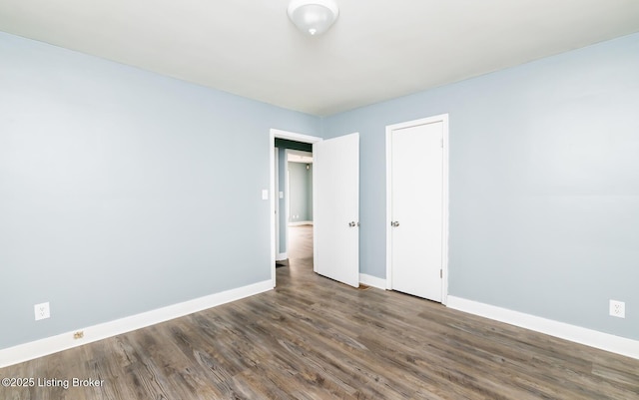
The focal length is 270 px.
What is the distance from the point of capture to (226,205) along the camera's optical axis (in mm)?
3314

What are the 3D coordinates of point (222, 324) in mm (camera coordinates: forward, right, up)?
(2744, -977, -1253)

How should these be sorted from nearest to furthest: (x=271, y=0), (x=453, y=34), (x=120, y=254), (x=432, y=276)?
(x=271, y=0)
(x=453, y=34)
(x=120, y=254)
(x=432, y=276)

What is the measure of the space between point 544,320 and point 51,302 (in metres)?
4.30

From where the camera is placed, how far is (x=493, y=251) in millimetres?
2822

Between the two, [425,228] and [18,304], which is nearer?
[18,304]

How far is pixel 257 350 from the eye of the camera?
228 centimetres

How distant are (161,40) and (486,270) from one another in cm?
369

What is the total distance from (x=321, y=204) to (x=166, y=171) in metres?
2.24

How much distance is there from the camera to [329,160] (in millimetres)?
4168

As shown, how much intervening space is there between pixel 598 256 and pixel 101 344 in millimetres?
4302

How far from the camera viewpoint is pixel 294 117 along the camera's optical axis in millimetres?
4062

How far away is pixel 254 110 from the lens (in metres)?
3.58

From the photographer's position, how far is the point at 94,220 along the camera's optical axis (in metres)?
2.44

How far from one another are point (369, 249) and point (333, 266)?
611 mm

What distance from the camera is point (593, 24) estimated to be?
1994 millimetres

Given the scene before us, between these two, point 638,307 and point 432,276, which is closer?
point 638,307

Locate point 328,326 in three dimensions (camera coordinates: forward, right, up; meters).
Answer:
(2.68, 0.09, -1.24)

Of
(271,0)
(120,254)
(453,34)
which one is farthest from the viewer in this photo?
(120,254)

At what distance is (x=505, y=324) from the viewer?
269cm

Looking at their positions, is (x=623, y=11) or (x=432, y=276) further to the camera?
(x=432, y=276)

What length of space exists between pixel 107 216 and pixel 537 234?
400cm

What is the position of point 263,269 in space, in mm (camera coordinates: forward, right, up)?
(3672, -758, -939)
